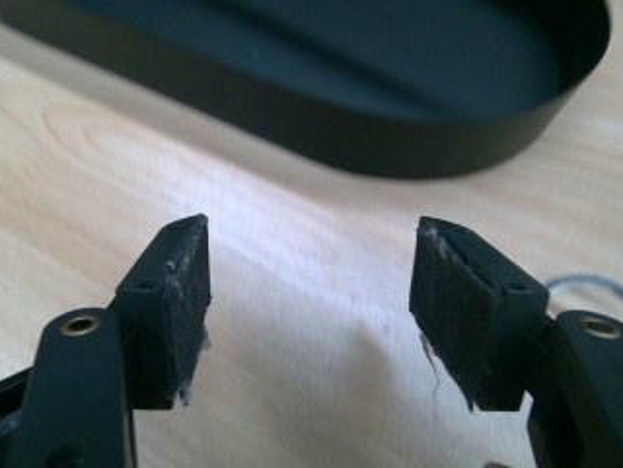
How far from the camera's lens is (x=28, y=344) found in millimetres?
111

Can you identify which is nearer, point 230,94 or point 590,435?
point 590,435

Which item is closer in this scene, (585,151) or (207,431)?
(207,431)

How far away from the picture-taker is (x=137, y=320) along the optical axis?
0.217ft

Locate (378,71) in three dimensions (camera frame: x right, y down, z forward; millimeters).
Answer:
(28, -68, 180)

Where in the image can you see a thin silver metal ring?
[600, 293]

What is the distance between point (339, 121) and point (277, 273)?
0.051 metres

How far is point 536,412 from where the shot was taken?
71mm

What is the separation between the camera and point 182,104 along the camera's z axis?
0.161 meters

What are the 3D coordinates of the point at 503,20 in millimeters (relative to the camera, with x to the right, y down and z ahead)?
(90, -101, 206)

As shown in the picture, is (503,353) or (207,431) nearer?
(503,353)

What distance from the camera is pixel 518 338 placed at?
2.85 inches

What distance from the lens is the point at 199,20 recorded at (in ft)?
0.619

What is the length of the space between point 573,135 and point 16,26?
0.236 metres

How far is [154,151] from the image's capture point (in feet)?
0.489

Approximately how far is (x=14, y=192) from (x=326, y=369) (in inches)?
4.63

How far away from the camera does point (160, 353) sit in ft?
0.221

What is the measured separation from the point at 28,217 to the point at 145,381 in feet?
0.310
